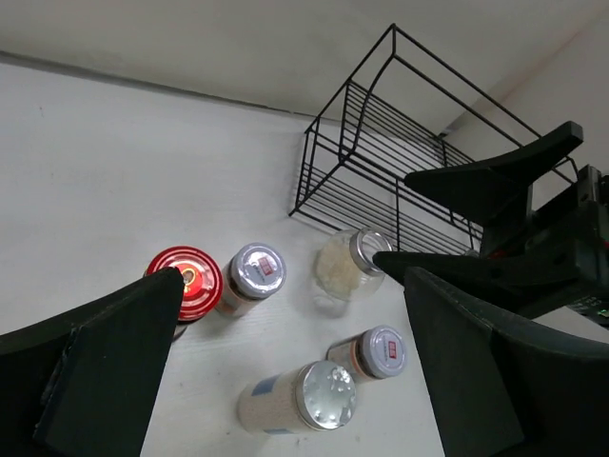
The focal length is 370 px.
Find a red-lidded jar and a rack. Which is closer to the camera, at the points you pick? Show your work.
Red-lidded jar: pixel (200, 270), depth ~ 33.1 cm
Rack: pixel (383, 151), depth ~ 80.8 cm
Compare the depths: 33.1 < 80.8
Closer: red-lidded jar
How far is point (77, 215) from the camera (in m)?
0.424
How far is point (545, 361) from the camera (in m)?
0.063
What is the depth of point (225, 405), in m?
0.415
